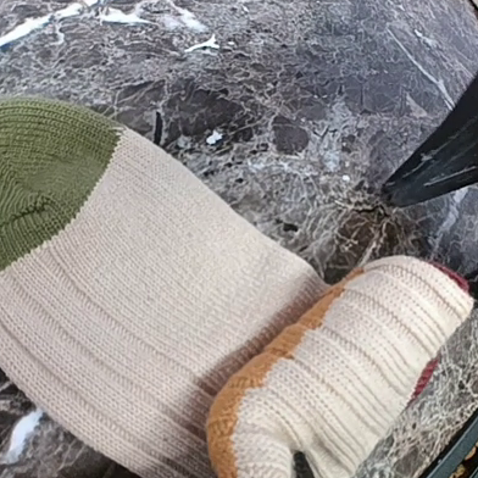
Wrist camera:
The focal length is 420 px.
For alignment with the sock at [116, 289], how much vertical motion in the tool frame does the gripper need? Tell me briefly. Estimate: 3.6 centimetres up.
Which direction and how far sideways to align the fingertips with the sock at [116, 289]? Tell me briefly. It's 3.8 centimetres to the left.
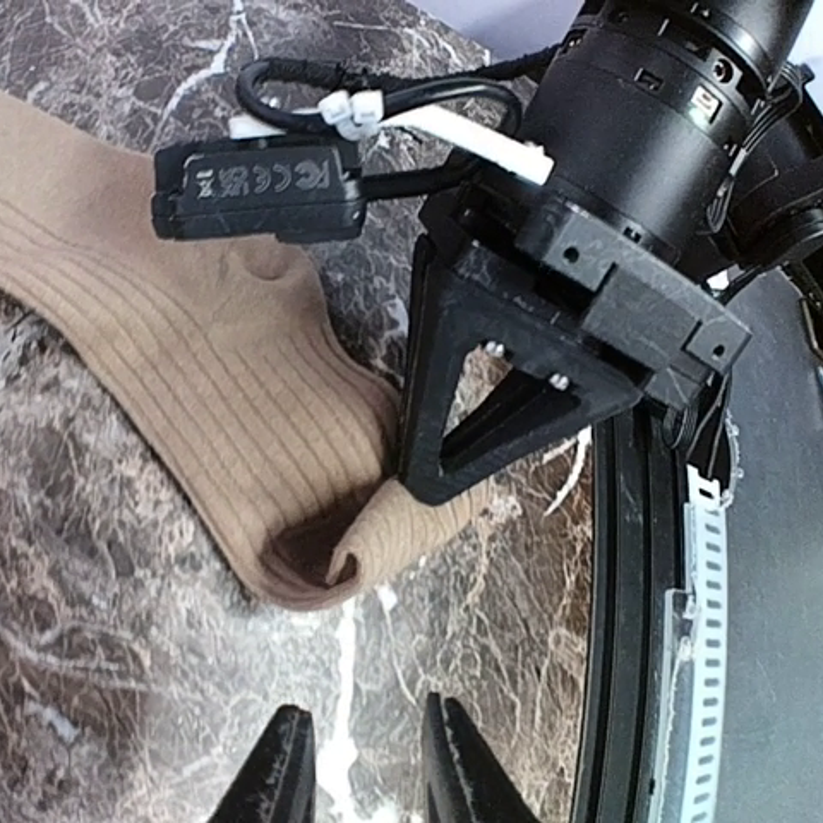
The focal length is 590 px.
For alignment with the plain tan ribbed sock at [208, 338], how much vertical motion in the tool frame does the gripper need? Tell me briefly. Estimate: 3.6 centimetres up.
Which direction and how far sideways to align the fingertips with the plain tan ribbed sock at [208, 338]? Tell me briefly. It's 4.8 centimetres to the left.
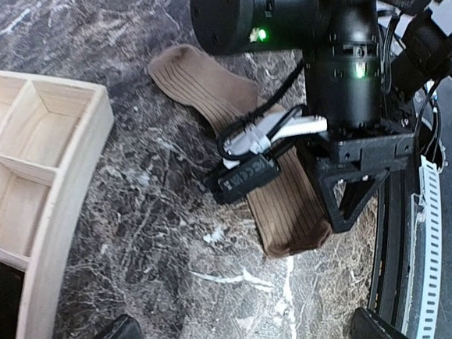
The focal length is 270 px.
Which direction and how far sideways to align the fingertips with the tan ribbed sock at [286, 207]? Tell me briefly. It's 4.0 centimetres to the right.
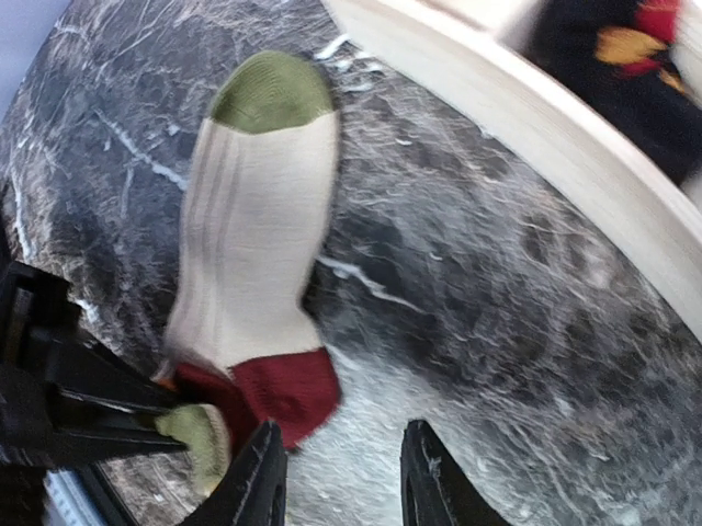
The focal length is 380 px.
Which direction and how far sideways to align the fingertips with the argyle sock at [606, 48]? Tell me briefly. It's 8.6 centimetres to the right.
